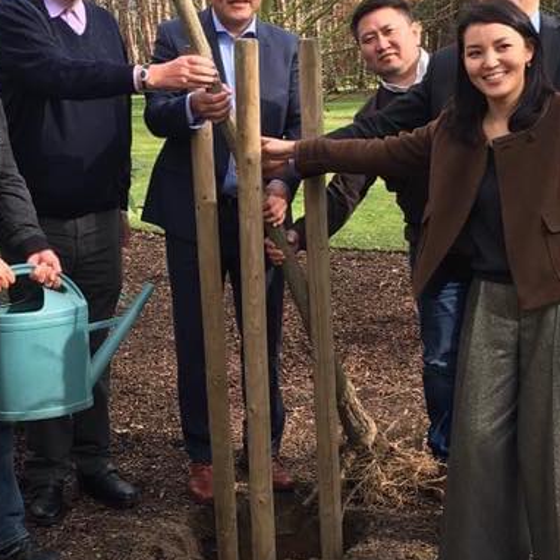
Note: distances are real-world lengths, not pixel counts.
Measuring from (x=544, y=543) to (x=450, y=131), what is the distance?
4.01ft

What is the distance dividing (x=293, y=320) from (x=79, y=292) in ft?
10.6

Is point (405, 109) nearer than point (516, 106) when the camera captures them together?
No

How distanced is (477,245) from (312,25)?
7.85 meters

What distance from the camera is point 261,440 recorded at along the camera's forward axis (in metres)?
3.40

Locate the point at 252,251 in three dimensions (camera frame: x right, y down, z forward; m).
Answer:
(-0.09, -0.09, 3.23)

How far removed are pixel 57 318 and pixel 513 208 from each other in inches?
54.7

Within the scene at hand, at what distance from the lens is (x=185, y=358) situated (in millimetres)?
3974

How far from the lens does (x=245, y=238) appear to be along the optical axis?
323 cm

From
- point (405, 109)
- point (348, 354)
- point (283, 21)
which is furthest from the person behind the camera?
point (283, 21)

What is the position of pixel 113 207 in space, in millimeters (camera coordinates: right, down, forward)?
(-631, -275, 3897)

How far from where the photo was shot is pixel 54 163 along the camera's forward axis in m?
3.67

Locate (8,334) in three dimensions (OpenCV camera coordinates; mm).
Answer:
(-825, 166, 3089)

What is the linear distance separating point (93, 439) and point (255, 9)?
1.74m

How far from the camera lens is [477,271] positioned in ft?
10.2

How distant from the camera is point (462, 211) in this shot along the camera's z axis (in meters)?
3.01

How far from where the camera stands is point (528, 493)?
10.1 feet

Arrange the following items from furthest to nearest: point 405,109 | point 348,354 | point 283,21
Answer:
1. point 283,21
2. point 348,354
3. point 405,109

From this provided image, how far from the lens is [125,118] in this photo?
3889 mm

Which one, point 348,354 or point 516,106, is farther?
point 348,354

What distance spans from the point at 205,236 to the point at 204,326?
0.30 metres

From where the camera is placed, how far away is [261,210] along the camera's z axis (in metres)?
3.25

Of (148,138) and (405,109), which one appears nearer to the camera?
(405,109)
